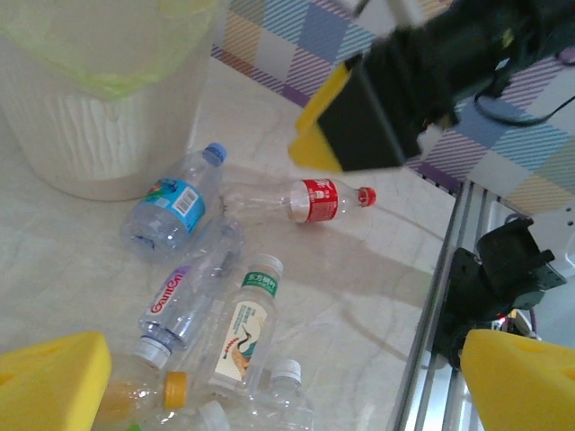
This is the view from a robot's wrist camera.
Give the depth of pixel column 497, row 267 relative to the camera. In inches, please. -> 16.3 in
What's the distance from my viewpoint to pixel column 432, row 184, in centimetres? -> 67.9 cm
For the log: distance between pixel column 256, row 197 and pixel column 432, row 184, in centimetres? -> 38.9 cm
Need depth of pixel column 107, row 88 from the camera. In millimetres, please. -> 316 mm
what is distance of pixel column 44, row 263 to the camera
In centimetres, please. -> 38.4 cm
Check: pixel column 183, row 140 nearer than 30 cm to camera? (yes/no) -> No
